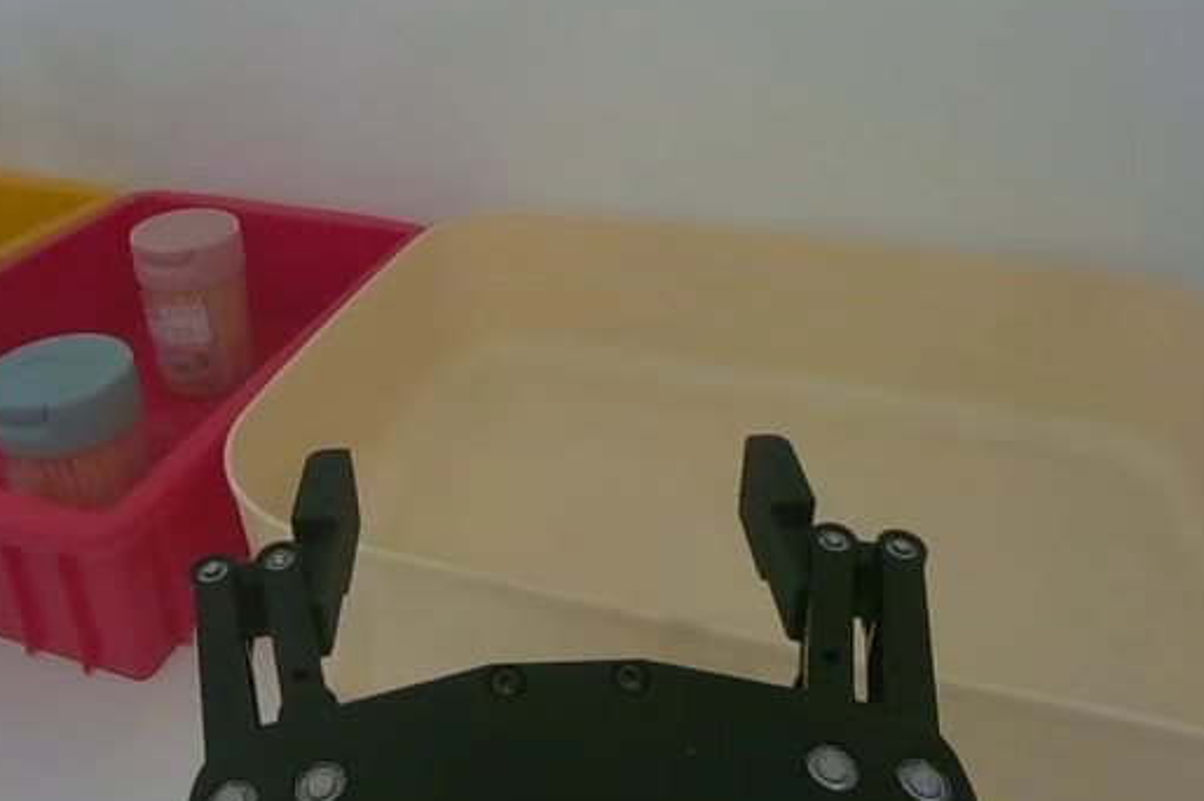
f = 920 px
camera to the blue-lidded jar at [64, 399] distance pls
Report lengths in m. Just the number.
0.302
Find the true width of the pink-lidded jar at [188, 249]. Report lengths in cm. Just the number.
4.6
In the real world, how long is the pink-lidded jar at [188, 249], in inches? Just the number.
3.5
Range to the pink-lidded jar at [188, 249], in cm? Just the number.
41.3
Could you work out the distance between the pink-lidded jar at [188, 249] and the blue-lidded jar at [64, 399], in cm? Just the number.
12.3
